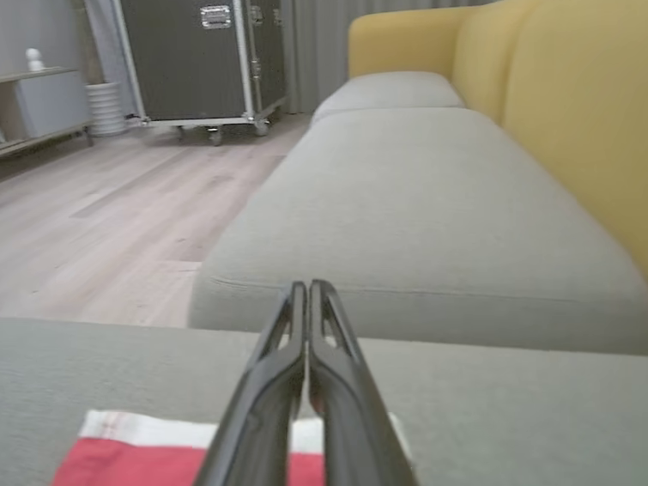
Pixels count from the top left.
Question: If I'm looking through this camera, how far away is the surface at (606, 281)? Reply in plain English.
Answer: In this image, the depth of the surface at (606, 281) is roughly 47.7 centimetres.

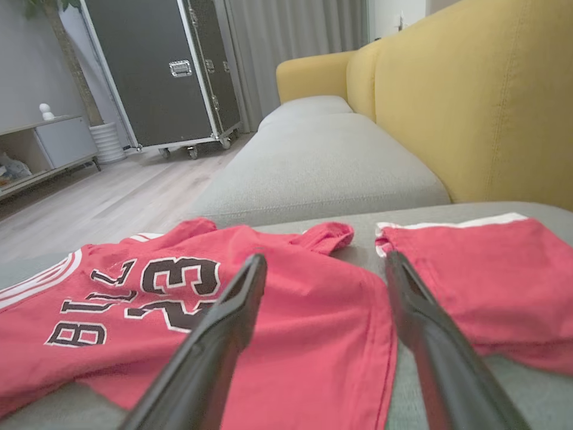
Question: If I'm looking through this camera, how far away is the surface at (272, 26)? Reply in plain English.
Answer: In this image, the depth of the surface at (272, 26) is roughly 315.5 centimetres.

